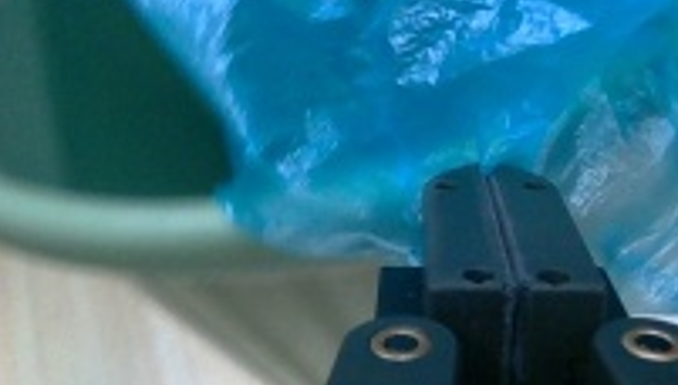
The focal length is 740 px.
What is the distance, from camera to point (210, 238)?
4.42 inches

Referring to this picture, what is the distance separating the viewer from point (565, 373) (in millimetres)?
77

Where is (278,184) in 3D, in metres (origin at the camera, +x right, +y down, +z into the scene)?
(-0.009, -0.001, 0.114)

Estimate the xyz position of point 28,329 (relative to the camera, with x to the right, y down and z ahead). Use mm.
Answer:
(-146, 65, 362)

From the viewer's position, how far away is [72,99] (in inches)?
9.36

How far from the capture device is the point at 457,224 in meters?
0.091

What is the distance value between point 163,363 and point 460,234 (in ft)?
0.887

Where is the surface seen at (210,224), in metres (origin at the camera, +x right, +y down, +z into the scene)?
(-0.019, 0.005, 0.113)

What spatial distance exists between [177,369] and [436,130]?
24.1cm

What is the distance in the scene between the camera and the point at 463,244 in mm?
86

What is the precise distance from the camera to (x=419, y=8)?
0.134 m

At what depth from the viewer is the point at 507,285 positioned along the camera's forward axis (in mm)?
78

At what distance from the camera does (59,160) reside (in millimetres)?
221

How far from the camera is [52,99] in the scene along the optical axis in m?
0.230

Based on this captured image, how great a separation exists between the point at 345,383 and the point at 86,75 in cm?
20.3
